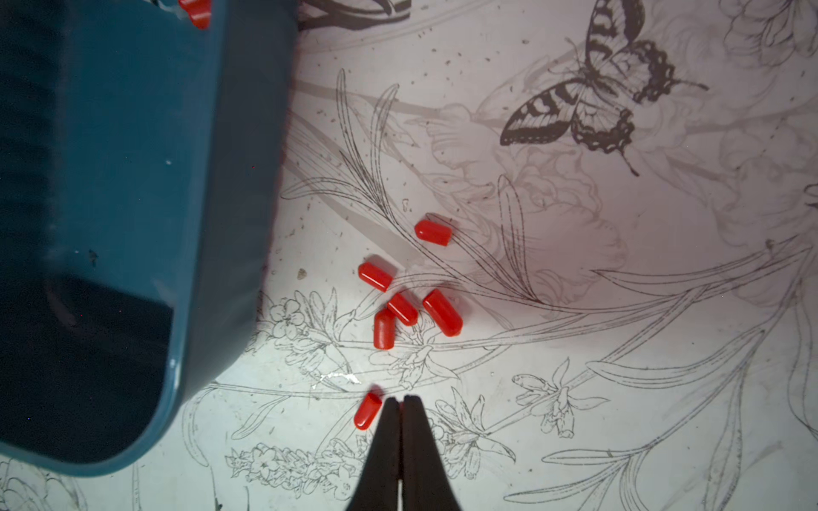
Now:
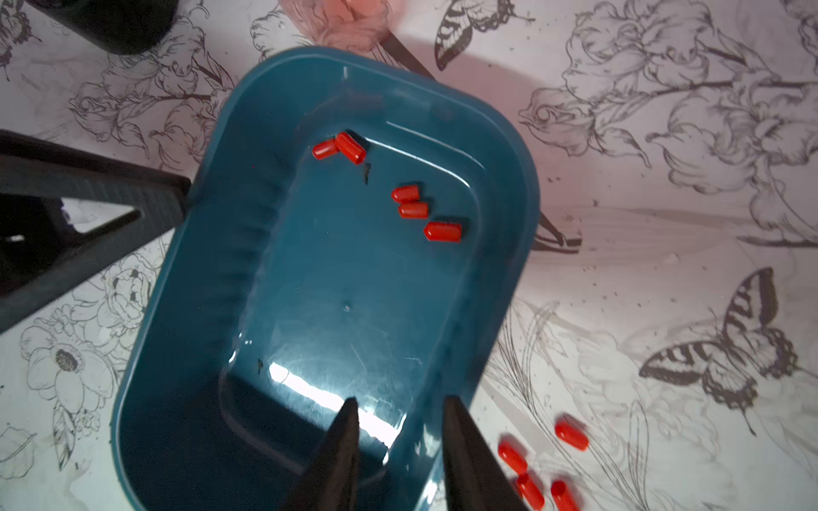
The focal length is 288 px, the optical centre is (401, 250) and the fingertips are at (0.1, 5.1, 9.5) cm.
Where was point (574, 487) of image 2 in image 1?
[452, 293]
